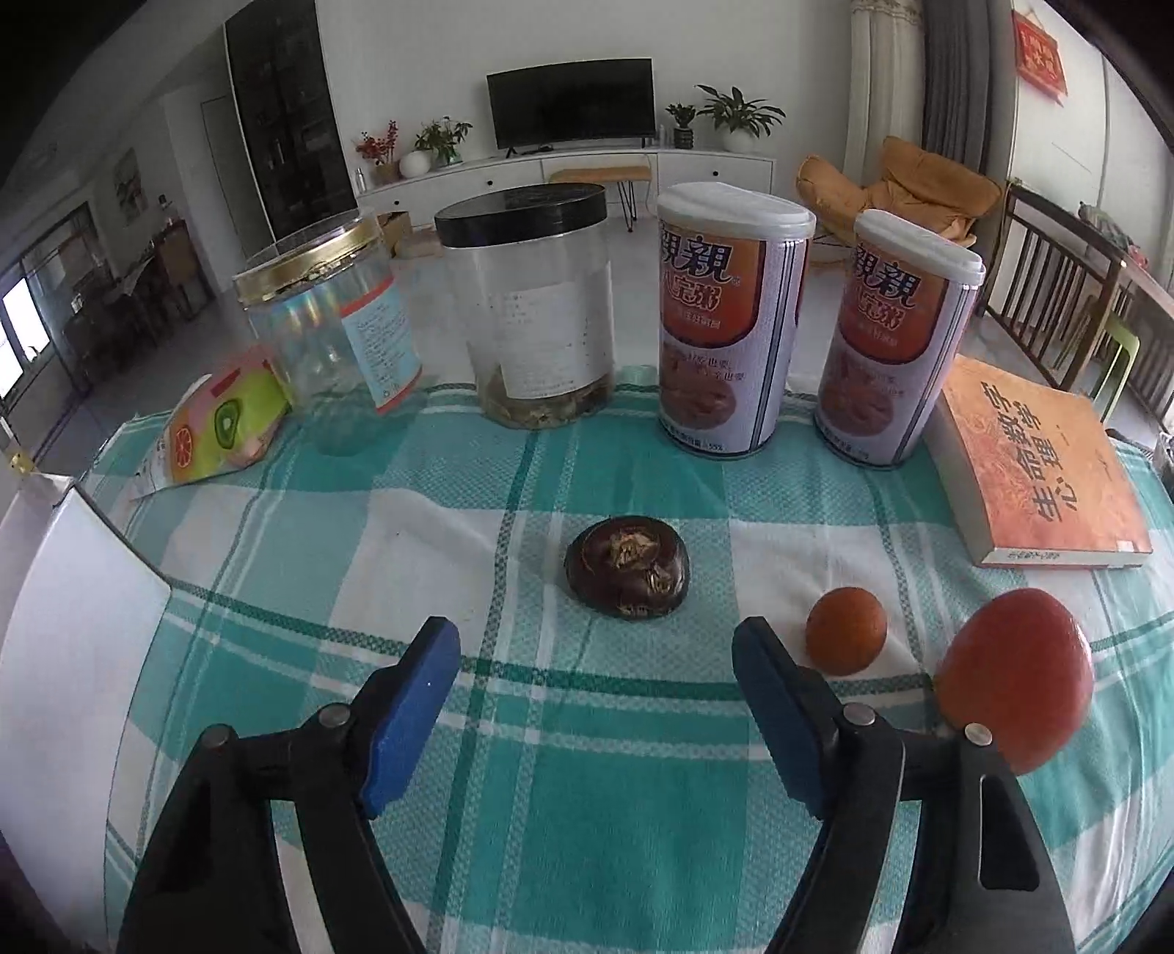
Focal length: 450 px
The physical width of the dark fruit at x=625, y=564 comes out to 4.6 centimetres.
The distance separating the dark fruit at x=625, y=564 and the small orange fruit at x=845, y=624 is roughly 8.1 centimetres.
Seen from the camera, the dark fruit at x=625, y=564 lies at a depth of 15.9 centimetres.
